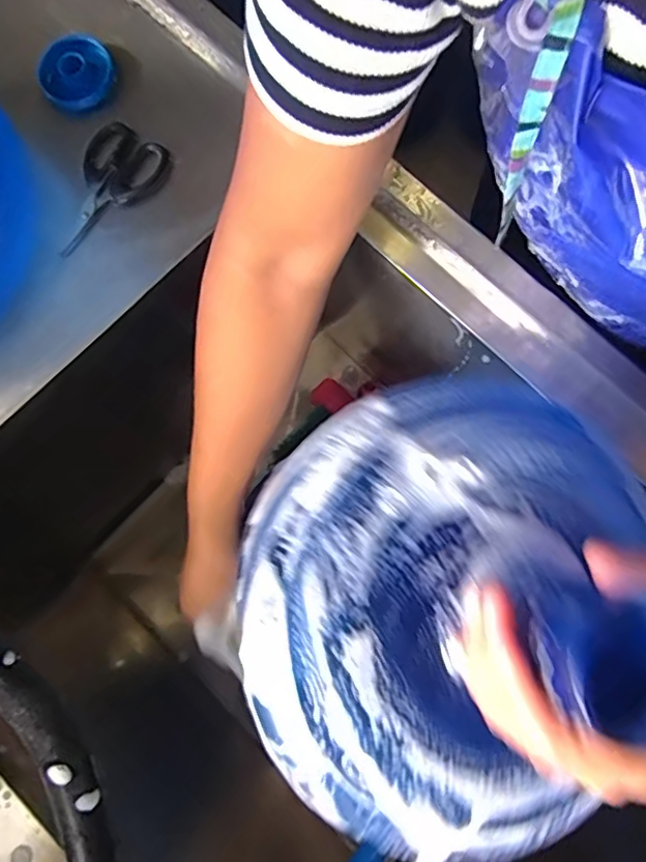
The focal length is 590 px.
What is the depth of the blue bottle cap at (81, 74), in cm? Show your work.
Opposite edges: (36, 74), (117, 74)
Physical size ~ 6.3 cm
Size in pixels = 117 - 36 = 81 px
Distance from the camera = focal length * physical size / size in pixels = 590 * 6.3 / 81 = 45.9 cm
